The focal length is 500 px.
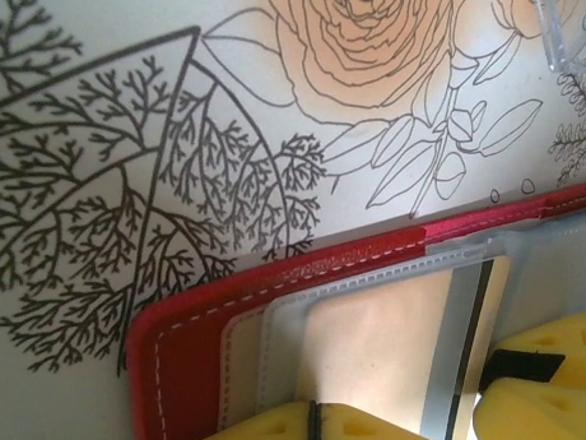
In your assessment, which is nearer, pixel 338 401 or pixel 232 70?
pixel 232 70

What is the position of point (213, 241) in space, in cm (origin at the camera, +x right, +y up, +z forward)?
(-1.1, -0.3, 7.2)

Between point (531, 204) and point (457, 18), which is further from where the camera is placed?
point (531, 204)

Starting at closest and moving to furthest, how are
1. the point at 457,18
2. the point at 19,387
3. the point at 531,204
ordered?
the point at 19,387 < the point at 457,18 < the point at 531,204

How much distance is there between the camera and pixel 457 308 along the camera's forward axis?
0.105 meters

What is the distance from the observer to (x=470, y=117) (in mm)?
94

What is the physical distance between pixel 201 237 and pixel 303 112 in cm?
2.3

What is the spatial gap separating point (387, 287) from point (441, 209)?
21mm

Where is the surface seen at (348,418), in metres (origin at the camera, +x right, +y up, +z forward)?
(0.009, -0.033, 0.080)

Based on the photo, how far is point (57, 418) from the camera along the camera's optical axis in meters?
0.068

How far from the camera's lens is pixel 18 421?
64 mm

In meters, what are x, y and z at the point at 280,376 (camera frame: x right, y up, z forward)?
(-0.002, -0.027, 0.086)

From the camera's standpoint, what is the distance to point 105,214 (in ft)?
0.200

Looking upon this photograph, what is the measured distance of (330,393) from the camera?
9.5 cm

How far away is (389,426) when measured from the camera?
0.077 meters

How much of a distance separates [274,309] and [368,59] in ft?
0.135

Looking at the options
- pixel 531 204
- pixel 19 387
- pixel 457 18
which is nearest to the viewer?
pixel 19 387

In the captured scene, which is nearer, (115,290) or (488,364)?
(115,290)

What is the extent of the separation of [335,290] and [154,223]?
34 mm

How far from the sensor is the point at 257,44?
0.064 metres

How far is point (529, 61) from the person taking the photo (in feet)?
0.323
